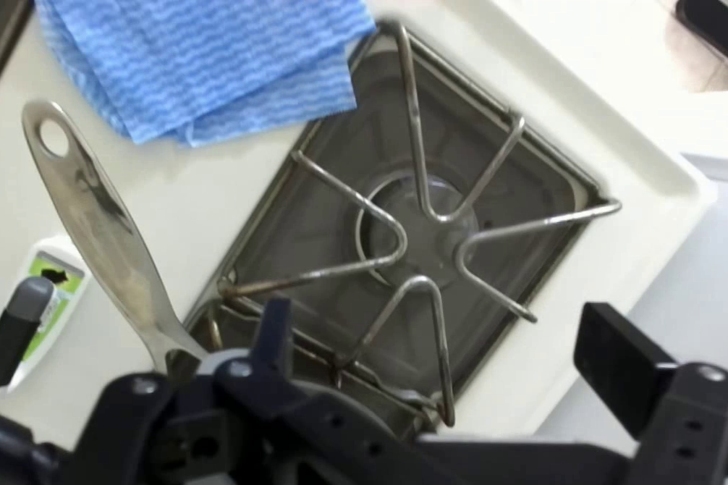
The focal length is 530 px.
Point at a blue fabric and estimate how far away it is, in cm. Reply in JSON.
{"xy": [202, 71], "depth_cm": 32.9}
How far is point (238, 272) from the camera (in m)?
0.376
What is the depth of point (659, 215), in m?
0.415
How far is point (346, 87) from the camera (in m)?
0.343
